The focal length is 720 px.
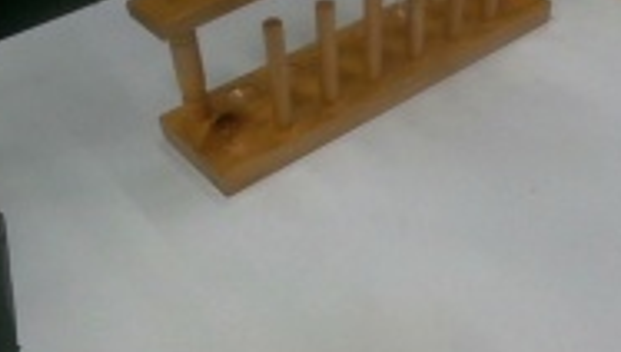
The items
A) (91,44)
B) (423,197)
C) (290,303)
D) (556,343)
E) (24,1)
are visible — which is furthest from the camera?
(24,1)

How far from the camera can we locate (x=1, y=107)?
0.440 meters

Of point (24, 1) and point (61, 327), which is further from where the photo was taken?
point (24, 1)

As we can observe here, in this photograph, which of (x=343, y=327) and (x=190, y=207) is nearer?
(x=343, y=327)

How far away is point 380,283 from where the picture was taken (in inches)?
12.15

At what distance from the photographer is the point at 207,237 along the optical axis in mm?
338

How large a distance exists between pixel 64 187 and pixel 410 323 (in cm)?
19.7

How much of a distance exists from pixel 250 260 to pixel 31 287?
10.1 cm

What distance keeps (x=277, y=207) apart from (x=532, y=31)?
20.9cm

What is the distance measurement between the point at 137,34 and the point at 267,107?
0.504 ft

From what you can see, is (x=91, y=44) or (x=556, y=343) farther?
(x=91, y=44)

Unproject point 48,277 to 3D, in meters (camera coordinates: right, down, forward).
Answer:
(-0.121, 0.047, 0.327)

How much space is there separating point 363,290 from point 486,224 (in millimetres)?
67

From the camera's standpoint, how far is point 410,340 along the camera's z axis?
0.937 ft

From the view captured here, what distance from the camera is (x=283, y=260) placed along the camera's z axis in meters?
0.323

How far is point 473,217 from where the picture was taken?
1.095 ft

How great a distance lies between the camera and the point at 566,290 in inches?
11.72

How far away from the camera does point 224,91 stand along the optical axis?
1.321ft

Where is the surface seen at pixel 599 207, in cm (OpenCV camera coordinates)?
(13.0, 1.5, 33.2)

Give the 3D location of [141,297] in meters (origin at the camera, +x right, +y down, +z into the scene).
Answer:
(-0.075, 0.054, 0.314)

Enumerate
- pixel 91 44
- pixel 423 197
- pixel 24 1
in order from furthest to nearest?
pixel 24 1, pixel 91 44, pixel 423 197

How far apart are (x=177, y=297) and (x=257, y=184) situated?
77 millimetres

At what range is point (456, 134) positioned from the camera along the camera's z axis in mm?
381
